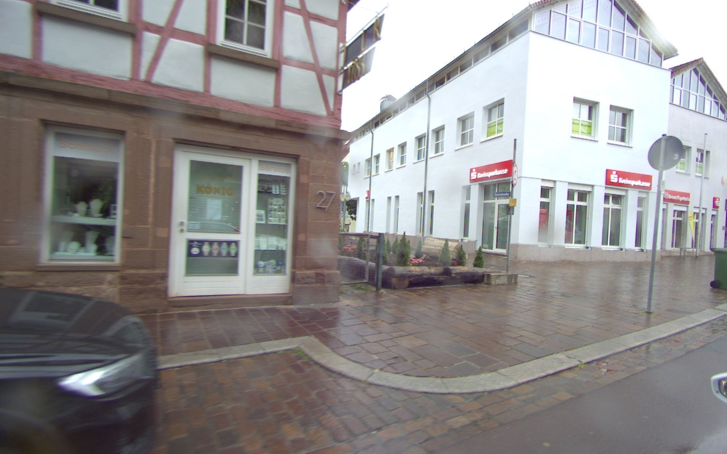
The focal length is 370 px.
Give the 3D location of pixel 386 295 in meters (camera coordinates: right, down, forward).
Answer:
(0.49, 1.37, 7.84)

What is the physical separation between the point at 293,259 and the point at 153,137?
8.62ft

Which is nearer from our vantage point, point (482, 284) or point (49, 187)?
point (49, 187)

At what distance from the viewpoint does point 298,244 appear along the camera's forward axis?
6.20m

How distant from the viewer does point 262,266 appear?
6.22m

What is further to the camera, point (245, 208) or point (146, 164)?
point (245, 208)

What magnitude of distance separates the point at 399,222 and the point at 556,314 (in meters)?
11.9

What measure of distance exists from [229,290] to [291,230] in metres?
1.31

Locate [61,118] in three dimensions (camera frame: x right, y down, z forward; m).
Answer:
(-3.82, -1.32, 4.78)

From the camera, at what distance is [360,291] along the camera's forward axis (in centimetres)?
761

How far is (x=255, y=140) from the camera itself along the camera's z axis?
5.85 meters

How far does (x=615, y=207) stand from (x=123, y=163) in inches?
765

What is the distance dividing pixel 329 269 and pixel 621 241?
16.4 m

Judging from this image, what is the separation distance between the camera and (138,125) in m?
5.16

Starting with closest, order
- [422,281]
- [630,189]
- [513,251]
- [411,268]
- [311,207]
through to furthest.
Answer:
[311,207], [411,268], [422,281], [513,251], [630,189]

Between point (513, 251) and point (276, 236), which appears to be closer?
point (276, 236)

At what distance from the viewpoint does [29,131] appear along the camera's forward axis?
4.61 meters

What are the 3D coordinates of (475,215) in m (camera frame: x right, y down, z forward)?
(5.31, -0.52, 17.74)

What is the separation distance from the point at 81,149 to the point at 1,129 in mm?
782

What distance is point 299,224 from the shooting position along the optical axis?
245 inches

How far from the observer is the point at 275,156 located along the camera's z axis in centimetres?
615

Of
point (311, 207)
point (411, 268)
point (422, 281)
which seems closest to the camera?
point (311, 207)

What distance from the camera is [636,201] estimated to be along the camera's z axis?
17892mm
